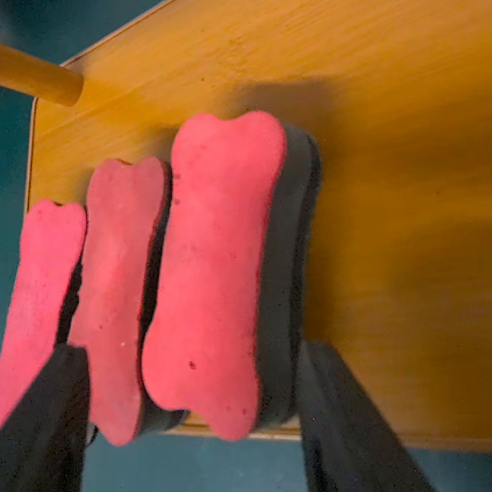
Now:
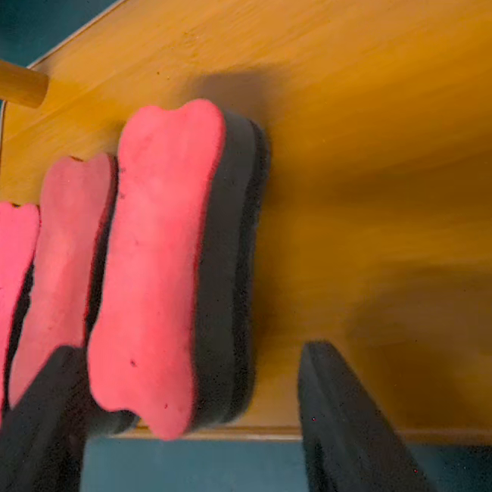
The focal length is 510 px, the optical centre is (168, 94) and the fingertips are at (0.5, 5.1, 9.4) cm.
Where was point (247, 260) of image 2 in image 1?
[301, 268]
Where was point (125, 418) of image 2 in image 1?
[175, 416]
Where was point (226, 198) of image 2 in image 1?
[285, 209]
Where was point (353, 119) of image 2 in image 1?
[409, 137]
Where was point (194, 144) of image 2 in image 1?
[253, 155]
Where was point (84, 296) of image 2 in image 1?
[138, 297]
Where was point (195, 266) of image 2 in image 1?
[257, 274]
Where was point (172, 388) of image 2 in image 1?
[235, 391]
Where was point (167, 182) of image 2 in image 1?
[225, 190]
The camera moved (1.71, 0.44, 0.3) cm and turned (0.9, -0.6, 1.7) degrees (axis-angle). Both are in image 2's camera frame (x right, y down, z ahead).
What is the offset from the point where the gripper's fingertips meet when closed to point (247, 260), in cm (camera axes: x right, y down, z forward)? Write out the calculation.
In image 1: (301, 268)
Lens distortion: small
Corrected for the turn = (301, 268) rotated by (-0.9, 0.6, -1.7) degrees = (313, 273)
Disparity in x = 313 - 247 = 66 px
Pixels from centre = 313 - 168 = 145 px
Depth = (focal length * move right - pixels from centre * move ahead) / disparity = (510 * 1.71 - 145 * 0.3) / 66 = (872.1 - 43.5) / 66 = 828.6 / 66 = 12.6 cm
Right of the camera ~ 1.9 cm
Down from the camera ~ 3.8 cm
From the fingertips = (right, down, depth) - fingertips = (1.9, 3.8, 12.6) - (0.5, 5.1, 9.4) = (1.4, -1.3, 3.2) cm
Between the fingers? no
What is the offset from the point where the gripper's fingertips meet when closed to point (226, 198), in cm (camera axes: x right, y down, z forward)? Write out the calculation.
In image 1: (285, 209)
Lens distortion: small
Corrected for the turn = (285, 209) rotated by (-0.9, 0.6, -1.7) degrees = (295, 214)
Disparity in x = 295 - 226 = 69 px
Pixels from centre = 295 - 168 = 127 px
Depth = (focal length * move right - pixels from centre * move ahead) / disparity = (510 * 1.71 - 127 * 0.3) / 69 = (872.1 - 38.1) / 69 = 834 / 69 = 12.1 cm
Right of the camera ~ 1.4 cm
Down from the camera ~ 2.3 cm
From the fingertips = (right, down, depth) - fingertips = (1.4, 2.3, 12.1) - (0.5, 5.1, 9.4) = (0.9, -2.8, 2.7) cm
Between the fingers? no
